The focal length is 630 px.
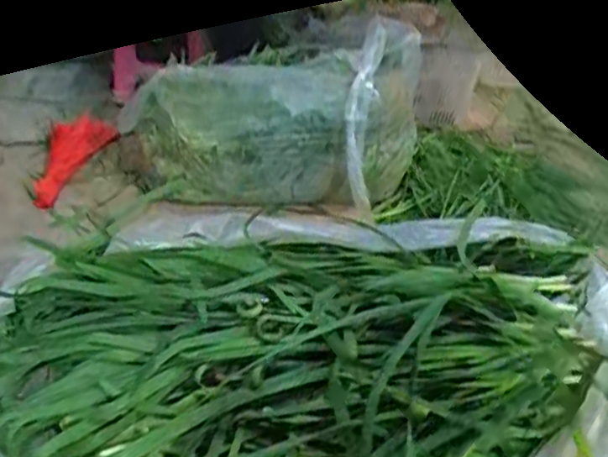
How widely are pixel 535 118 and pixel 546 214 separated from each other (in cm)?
54.1

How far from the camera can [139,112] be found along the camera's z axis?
1.108 meters

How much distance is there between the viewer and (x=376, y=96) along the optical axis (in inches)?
46.91

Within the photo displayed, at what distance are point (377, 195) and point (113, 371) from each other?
0.964 metres

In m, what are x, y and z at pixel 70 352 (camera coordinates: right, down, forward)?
(-0.159, 0.084, 0.431)

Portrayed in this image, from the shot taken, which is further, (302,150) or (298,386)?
(302,150)

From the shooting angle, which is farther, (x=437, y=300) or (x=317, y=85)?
(x=317, y=85)

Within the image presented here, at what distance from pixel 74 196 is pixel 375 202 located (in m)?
0.643

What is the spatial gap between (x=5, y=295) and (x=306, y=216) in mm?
875

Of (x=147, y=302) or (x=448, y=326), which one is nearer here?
(x=147, y=302)

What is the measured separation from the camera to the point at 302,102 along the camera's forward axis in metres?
1.186

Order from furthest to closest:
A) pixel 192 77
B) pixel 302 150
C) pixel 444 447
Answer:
pixel 302 150, pixel 192 77, pixel 444 447

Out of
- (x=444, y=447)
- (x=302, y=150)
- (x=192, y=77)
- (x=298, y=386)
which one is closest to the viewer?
(x=298, y=386)

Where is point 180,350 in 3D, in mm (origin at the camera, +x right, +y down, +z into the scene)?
(-84, 83, 432)

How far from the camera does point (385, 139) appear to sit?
1.234 metres

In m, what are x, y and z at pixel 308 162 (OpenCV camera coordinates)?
(0.009, -0.132, 1.269)

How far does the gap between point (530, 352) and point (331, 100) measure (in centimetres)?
74.1

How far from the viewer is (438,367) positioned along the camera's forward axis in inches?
20.37

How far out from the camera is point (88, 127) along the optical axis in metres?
1.276

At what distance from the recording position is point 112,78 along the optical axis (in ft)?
4.699

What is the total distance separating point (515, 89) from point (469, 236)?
143.7cm

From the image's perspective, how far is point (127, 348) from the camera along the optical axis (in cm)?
44.6

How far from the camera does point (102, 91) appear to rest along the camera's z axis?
146.9cm
